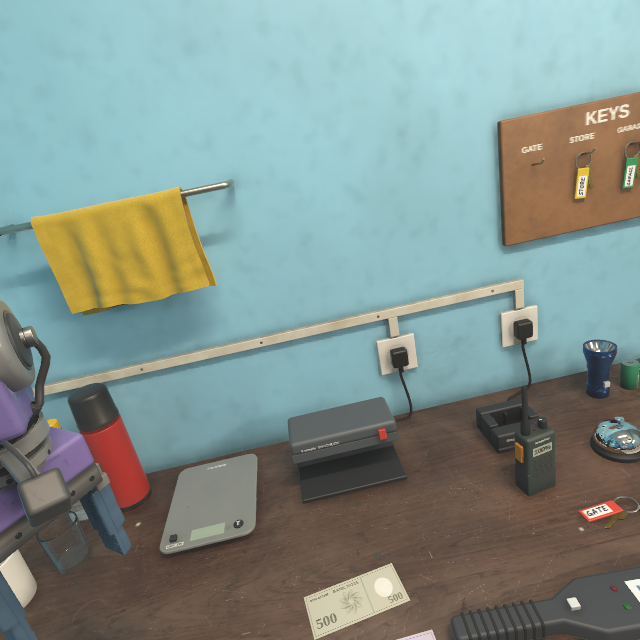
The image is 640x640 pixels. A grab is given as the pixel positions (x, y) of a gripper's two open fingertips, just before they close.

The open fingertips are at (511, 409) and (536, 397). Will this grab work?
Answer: Yes

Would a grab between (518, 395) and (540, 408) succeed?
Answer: Yes

